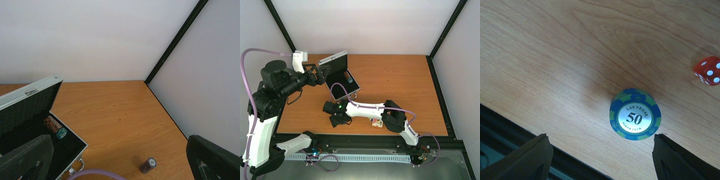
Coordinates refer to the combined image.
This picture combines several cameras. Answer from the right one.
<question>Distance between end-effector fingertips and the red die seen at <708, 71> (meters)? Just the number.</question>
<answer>0.087</answer>
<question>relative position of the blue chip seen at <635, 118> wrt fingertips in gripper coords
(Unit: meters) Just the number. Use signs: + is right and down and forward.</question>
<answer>(0.026, -0.002, 0.023)</answer>
